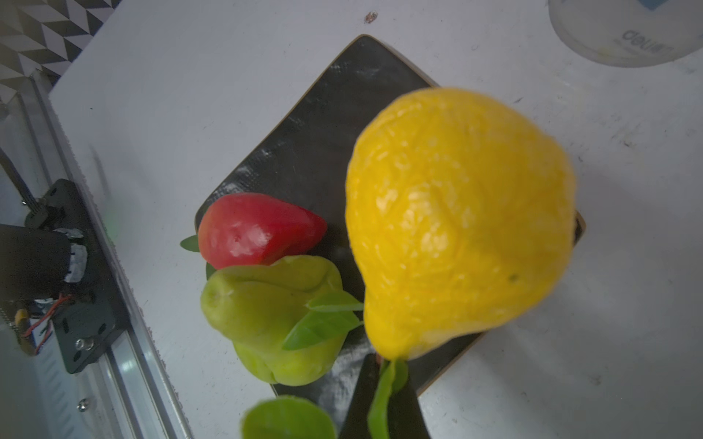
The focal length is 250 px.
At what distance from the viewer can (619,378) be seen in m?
0.129

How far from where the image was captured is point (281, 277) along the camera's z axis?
12.0 cm

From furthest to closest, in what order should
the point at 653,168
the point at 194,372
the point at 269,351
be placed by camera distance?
the point at 194,372
the point at 653,168
the point at 269,351

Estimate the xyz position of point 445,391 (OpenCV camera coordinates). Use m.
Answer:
(0.046, 0.094, 0.149)

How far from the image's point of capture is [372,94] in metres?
0.189

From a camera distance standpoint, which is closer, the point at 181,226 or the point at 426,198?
the point at 426,198

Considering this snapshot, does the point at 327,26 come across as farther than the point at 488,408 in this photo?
Yes

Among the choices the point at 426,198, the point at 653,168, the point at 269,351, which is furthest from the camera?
the point at 653,168

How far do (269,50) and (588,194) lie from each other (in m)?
0.284

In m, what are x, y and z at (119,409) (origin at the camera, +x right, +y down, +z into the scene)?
(-0.215, 0.146, 0.211)

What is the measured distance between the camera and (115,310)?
22.2 cm

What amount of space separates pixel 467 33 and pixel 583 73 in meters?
0.083

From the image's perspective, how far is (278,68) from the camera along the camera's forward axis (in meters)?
0.232

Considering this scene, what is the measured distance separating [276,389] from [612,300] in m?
0.212

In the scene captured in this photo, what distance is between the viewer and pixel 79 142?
11.58 inches

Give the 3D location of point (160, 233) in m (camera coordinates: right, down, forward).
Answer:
(-0.199, 0.006, 0.234)

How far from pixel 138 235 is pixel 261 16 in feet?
0.789

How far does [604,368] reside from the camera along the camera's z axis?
0.131 meters

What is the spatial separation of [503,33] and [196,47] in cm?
30.7

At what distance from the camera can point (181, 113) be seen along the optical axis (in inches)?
10.12

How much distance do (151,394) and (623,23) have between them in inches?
16.12

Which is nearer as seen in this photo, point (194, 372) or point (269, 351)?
point (269, 351)

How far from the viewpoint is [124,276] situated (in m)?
0.237
